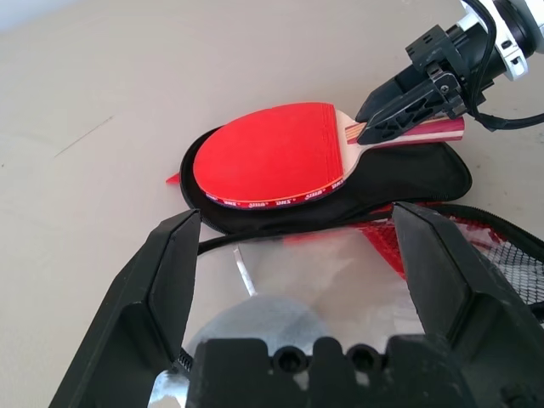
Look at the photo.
> For the log: distance between pixel (350, 224) and pixel (331, 235), in centimetres? Roughly is fine.
2
> Of pixel (104, 146) and pixel (350, 224), which lies nearer to the camera?
pixel (350, 224)
> Would you say pixel (480, 176) is behind pixel (456, 43), depth-wise, from the camera's view?
yes
> Compute the depth of pixel (488, 199) in camera coordinates. (in centimetres) Roughly is fine.
31
